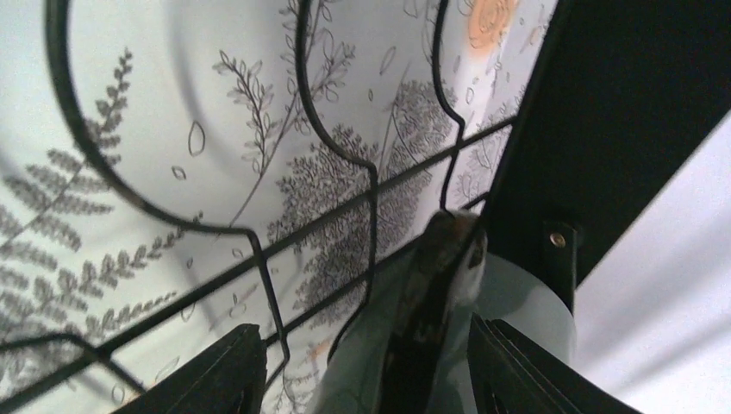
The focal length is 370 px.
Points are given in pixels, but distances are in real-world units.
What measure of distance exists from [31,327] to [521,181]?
0.503 feet

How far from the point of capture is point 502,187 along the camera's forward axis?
149 millimetres

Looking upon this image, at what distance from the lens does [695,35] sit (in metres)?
0.089

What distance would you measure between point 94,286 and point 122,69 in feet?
0.177

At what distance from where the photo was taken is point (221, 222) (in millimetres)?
104

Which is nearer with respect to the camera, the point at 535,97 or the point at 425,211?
the point at 535,97

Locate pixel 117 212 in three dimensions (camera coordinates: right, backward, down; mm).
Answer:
(-56, -82, 1)

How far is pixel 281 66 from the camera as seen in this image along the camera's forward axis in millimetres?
88

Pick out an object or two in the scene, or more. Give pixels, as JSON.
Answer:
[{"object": "tray wires", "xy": [259, 250]}]

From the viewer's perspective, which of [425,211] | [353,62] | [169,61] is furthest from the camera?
[425,211]

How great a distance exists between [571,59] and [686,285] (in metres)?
0.246

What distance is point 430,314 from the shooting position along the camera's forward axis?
9.2 cm

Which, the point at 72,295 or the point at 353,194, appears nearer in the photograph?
the point at 72,295

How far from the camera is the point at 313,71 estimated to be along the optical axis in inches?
3.74

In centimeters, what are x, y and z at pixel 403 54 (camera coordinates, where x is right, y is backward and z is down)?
(1.1, -11.4, -4.8)

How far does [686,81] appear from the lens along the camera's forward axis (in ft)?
0.307

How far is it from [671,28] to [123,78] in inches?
4.93

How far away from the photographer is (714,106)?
3.62 inches
